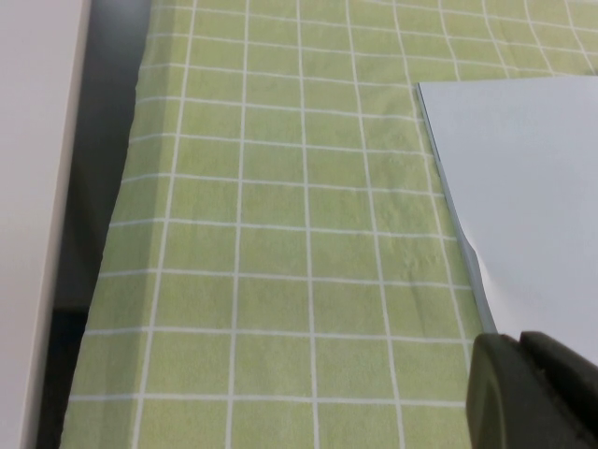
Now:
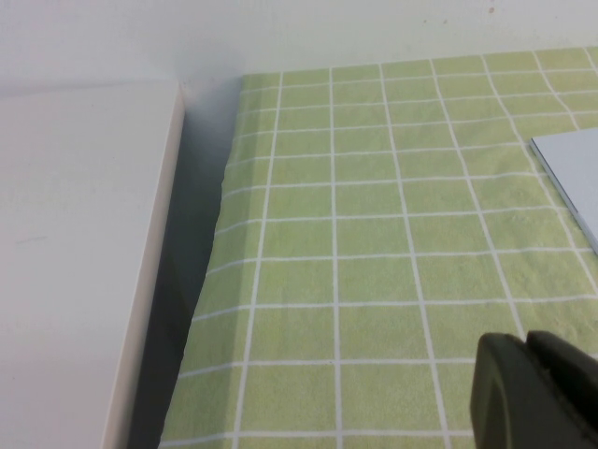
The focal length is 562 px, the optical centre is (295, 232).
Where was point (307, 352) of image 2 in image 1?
[212, 264]
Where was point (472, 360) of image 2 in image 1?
[339, 280]
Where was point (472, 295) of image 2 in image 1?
[347, 226]
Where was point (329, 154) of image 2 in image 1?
[241, 71]
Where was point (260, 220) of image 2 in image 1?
[174, 134]
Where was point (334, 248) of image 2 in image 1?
[240, 171]
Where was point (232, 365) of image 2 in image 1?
[147, 271]
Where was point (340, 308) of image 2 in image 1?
[242, 228]
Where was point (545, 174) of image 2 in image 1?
[422, 120]
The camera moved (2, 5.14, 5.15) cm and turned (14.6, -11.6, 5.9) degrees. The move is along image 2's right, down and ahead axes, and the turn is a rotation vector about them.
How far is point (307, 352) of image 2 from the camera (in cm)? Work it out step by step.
Match in image 1: (212, 264)
Lens distortion: small
With the camera's turn undone = (212, 264) rotated by (-14.6, 11.6, -5.9) degrees = (337, 415)
Shift in y = 415 - 352 = 63 px
Pixels from centre = 415 - 232 = 183 px
Depth = (focal length * move down - pixels from centre * move ahead) / shift = (562 * 5.14 - 183 * 5.15) / 63 = (2888.68 - 942.45) / 63 = 1946.23 / 63 = 30.9 cm
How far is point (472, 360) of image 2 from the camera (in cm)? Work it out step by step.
Match in image 1: (339, 280)
Lens distortion: small
With the camera's turn undone = (339, 280) rotated by (-14.6, 11.6, -5.9) degrees = (477, 424)
Shift in y = 424 - 360 = 64 px
Pixels from centre = 424 - 232 = 192 px
Depth = (focal length * move down - pixels from centre * move ahead) / shift = (562 * 5.14 - 192 * 5.15) / 64 = (2888.68 - 988.8) / 64 = 1899.88 / 64 = 29.7 cm
